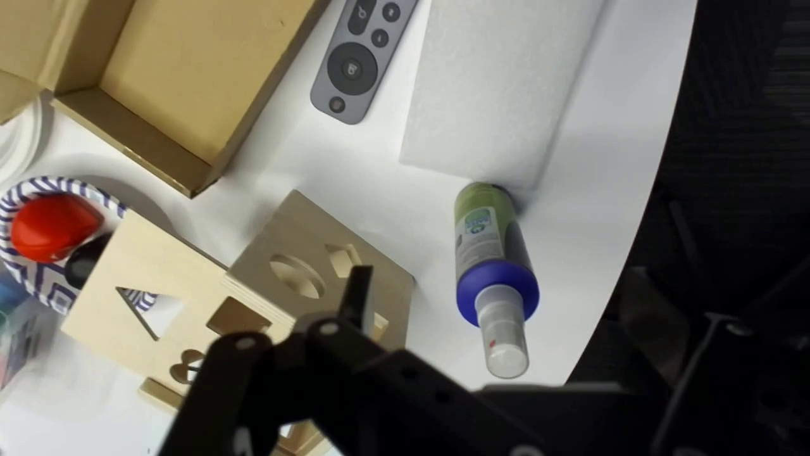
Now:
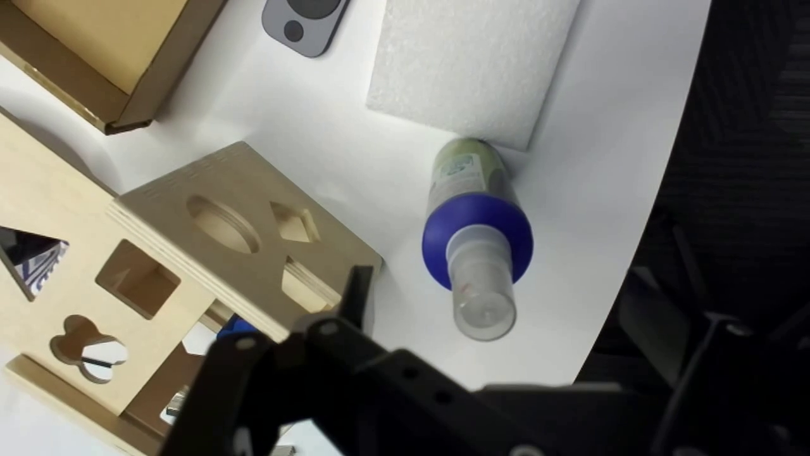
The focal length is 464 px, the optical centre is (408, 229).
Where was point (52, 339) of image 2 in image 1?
[171, 367]
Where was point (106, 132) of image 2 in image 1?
[191, 196]
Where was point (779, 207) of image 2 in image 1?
[772, 178]
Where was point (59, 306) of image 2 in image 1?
[177, 344]
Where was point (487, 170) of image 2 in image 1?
[502, 227]
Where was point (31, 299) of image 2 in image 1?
[156, 339]
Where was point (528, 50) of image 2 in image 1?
[532, 115]
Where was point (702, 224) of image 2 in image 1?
[698, 197]
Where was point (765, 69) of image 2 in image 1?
[760, 48]
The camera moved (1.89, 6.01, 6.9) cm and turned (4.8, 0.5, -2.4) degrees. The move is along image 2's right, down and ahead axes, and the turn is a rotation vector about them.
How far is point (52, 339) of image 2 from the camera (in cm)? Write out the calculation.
Same point in image 1: (171, 367)
Lens distortion: small
Corrected for the turn = (171, 367) rotated by (-4.8, -0.5, 2.4) degrees = (152, 401)
Disparity in x = 152 − 52 = 100 px
Pixels from centre = 152 − 408 = -256 px
Depth = (focal length × move right − pixels from centre × move ahead) / disparity = (464 × 1.89 − (-256) × 6.9) / 100 = (876.96 − (-1766.4)) / 100 = 2643.36 / 100 = 26.4 cm
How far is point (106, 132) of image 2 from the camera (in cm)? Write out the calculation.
Same point in image 1: (191, 196)
Lens distortion: small
Corrected for the turn = (191, 196) rotated by (-4.8, -0.5, 2.4) degrees = (188, 226)
Disparity in y = 226 − 132 = 94 px
Pixels from centre = 226 − 229 = -3 px
Depth = (focal length × move down − pixels from centre × move ahead) / disparity = (464 × 6.01 − (-3) × 6.9) / 94 = (2788.64 − (-20.7)) / 94 = 2809.34 / 94 = 29.9 cm
